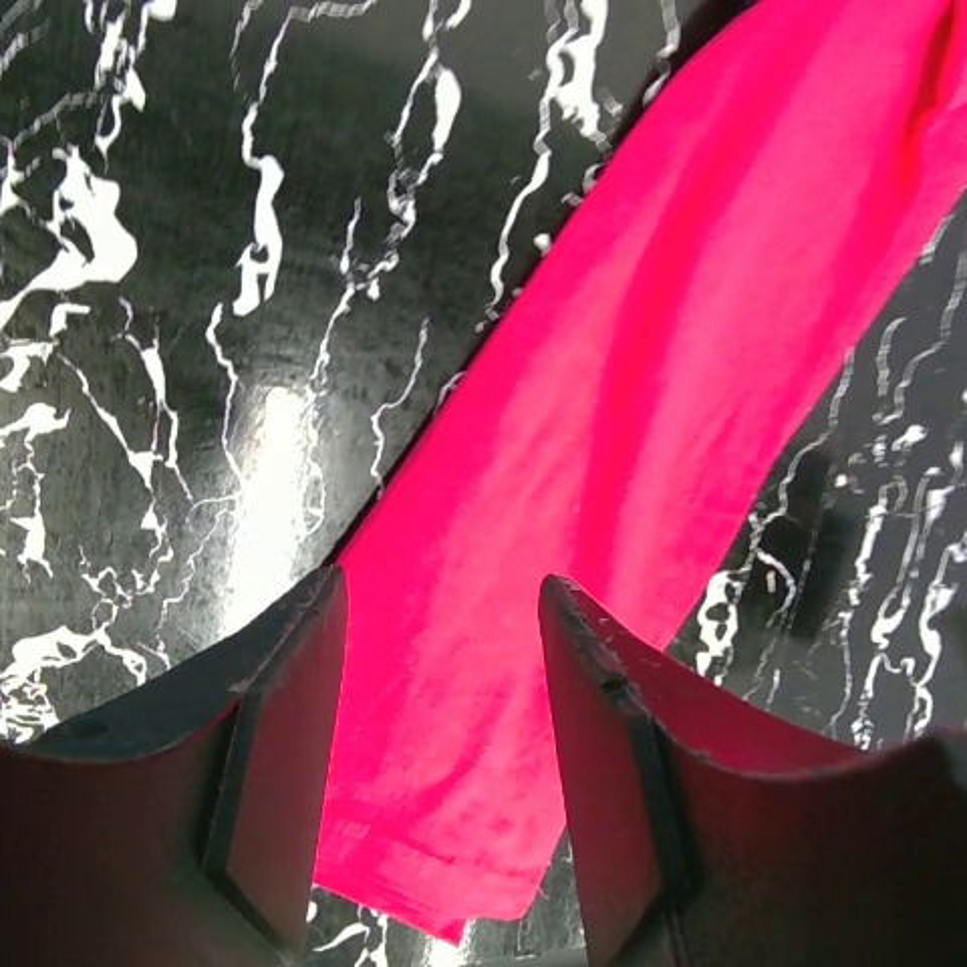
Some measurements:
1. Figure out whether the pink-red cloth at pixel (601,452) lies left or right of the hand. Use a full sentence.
Compared with the jaws, the pink-red cloth at pixel (601,452) is off to the right.
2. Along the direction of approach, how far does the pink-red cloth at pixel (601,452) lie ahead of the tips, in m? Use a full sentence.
Looking down the gripper's axis, the fingertips are behind the pink-red cloth at pixel (601,452) by 0.142 m.
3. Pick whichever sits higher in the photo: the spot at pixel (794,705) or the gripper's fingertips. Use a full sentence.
In the photo, the gripper's fingertips appear higher than the spot at pixel (794,705).
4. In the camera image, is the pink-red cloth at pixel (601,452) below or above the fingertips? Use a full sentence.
In the camera image, the pink-red cloth at pixel (601,452) is above the fingertips.
